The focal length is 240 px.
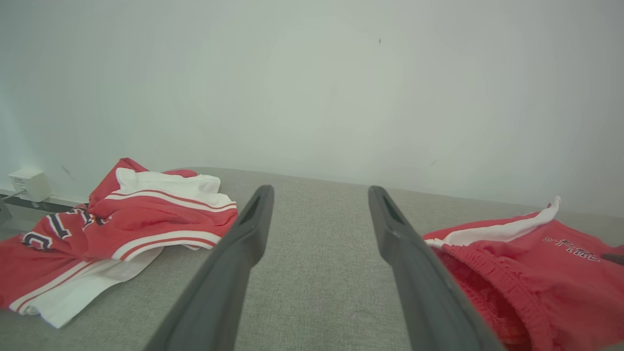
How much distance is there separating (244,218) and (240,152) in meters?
0.547

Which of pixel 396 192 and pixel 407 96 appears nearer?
pixel 396 192

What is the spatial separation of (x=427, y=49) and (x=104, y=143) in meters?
0.836

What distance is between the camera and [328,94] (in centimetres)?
52.7

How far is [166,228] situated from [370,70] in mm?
459

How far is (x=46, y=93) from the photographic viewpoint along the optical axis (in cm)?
59.9

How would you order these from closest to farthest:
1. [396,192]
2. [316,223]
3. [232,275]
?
[232,275]
[316,223]
[396,192]

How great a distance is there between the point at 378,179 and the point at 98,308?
21.29 inches

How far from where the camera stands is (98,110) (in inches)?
23.71

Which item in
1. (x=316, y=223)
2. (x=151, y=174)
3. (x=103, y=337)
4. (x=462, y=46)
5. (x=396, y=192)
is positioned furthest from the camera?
(x=462, y=46)

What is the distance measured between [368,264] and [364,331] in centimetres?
6.8

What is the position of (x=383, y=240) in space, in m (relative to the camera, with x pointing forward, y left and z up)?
(0.085, -0.025, -0.026)

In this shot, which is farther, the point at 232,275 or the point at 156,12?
the point at 156,12

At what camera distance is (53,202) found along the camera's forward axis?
74.4cm

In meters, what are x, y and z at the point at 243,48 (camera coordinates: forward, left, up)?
(0.507, 0.144, 0.256)

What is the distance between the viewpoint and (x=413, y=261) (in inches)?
2.74

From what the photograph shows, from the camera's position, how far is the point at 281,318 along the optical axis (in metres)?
0.191

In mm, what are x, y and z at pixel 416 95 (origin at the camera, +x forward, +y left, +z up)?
(510, -225, 155)

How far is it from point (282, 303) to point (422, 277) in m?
0.171

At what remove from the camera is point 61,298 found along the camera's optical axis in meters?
0.183

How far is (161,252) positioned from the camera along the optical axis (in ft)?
0.809

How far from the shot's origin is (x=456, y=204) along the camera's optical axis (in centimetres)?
38.3

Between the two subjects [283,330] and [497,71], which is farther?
[497,71]
